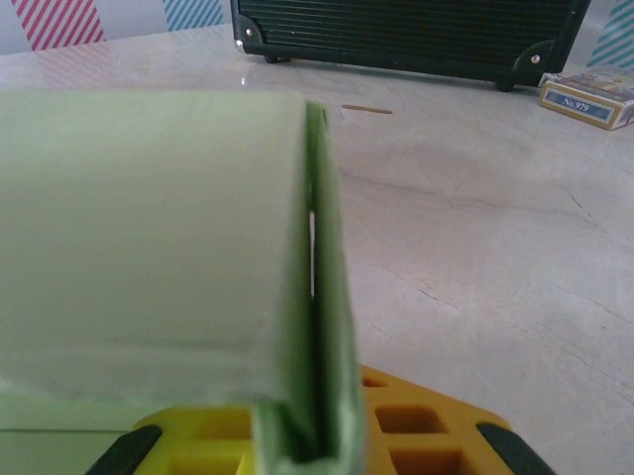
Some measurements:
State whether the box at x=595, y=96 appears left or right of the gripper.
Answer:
right
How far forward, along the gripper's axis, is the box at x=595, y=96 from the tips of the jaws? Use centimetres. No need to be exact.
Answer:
23 centimetres
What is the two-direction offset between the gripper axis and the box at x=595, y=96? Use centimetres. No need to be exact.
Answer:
right by 20 centimetres, up by 4 centimetres
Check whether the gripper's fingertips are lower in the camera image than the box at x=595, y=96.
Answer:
yes
